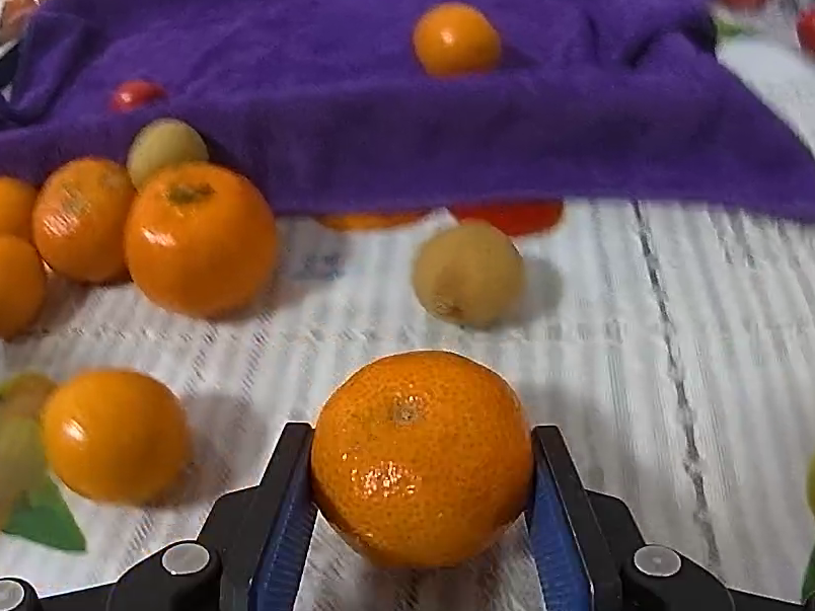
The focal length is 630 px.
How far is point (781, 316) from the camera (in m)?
0.15
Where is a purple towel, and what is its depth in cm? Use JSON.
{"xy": [370, 101], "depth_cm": 18.0}
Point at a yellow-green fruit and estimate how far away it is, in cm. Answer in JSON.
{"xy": [468, 274], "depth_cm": 15.0}
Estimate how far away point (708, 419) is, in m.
0.14
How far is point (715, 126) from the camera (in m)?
0.17
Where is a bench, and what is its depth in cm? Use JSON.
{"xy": [715, 365], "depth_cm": 14.7}
